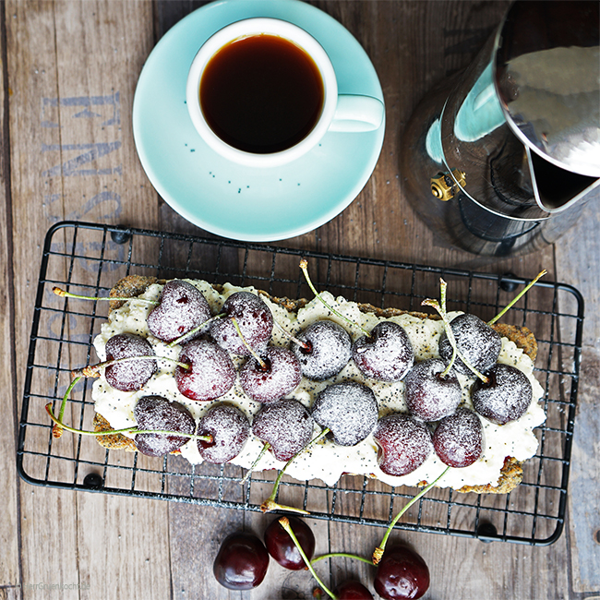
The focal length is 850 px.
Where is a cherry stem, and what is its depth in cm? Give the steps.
Pixel: (123, 430)
Edges: (53, 421), (211, 439)
Apparent span = sqrt((211 - 53)^2 + (439 - 421)^2) = 159 px
Physical span ≈ 6.9 cm
Distance from the camera = focal length * physical span / apparent span = 850 * 6.9 / 159 = 36.9 cm
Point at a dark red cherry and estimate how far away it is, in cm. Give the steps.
Pixel: (346, 412)
Edges: (319, 392), (372, 429)
Apparent span = sqrt((372 - 319)^2 + (429 - 392)^2) = 65 px
Physical span ≈ 2.8 cm
Distance from the camera = focal length * physical span / apparent span = 850 * 2.8 / 65 = 36.6 cm
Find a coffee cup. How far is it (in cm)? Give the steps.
Pixel: (270, 93)
Edges: (187, 77), (383, 119)
Apparent span = sqrt((383 - 187)^2 + (119 - 77)^2) = 200 px
Physical span ≈ 8.6 cm
Distance from the camera = focal length * physical span / apparent span = 850 * 8.6 / 200 = 36.5 cm
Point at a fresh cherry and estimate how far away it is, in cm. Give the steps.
Pixel: (431, 390)
Edges: (421, 362), (441, 417)
Apparent span = sqrt((441 - 421)^2 + (417 - 362)^2) = 59 px
Physical span ≈ 2.6 cm
Distance from the camera = focal length * physical span / apparent span = 850 * 2.6 / 59 = 37.5 cm
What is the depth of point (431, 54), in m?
0.423
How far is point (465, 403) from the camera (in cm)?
38.6
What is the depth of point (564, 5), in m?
0.309
